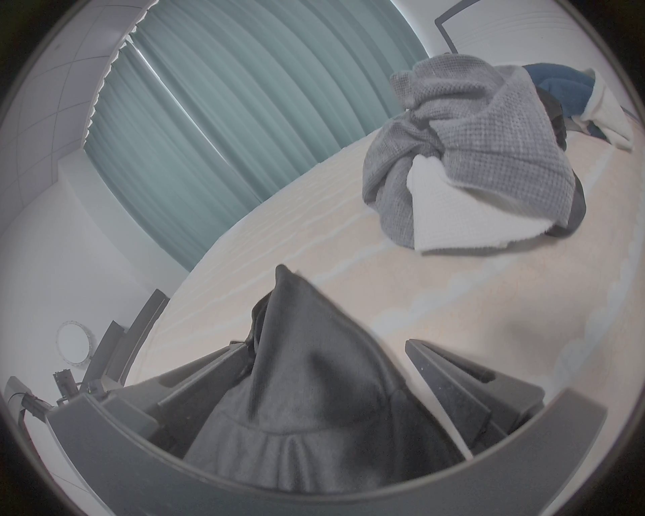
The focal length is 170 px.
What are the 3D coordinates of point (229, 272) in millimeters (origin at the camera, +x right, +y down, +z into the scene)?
(-236, 38, 412)

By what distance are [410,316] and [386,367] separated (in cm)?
3.7

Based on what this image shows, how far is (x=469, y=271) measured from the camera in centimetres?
9.6

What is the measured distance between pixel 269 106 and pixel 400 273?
4.681 ft

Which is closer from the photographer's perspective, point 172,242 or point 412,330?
point 412,330

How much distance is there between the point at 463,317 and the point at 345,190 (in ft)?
0.984

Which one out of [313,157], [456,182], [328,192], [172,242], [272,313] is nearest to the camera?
[456,182]

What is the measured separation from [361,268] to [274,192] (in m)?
1.426

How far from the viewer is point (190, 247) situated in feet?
6.041

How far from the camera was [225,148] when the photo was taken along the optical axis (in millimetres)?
1147

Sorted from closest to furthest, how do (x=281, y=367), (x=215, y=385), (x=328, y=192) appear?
(x=215, y=385) → (x=281, y=367) → (x=328, y=192)

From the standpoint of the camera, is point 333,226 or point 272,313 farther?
point 333,226

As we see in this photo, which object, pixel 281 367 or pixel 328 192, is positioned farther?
pixel 328 192

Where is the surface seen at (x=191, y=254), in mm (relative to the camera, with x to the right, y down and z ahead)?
(-1677, -49, 1926)

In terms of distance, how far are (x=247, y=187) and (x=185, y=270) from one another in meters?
1.684

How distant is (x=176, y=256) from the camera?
195.8 centimetres

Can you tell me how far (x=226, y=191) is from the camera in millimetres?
1398

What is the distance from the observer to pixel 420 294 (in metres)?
0.109

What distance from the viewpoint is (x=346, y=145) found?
1.132 meters

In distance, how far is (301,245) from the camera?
26.8 cm

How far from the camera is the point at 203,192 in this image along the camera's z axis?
1395 millimetres

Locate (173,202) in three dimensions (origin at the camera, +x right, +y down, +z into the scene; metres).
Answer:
(-1.569, -0.589, 1.442)

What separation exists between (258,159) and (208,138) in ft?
1.550
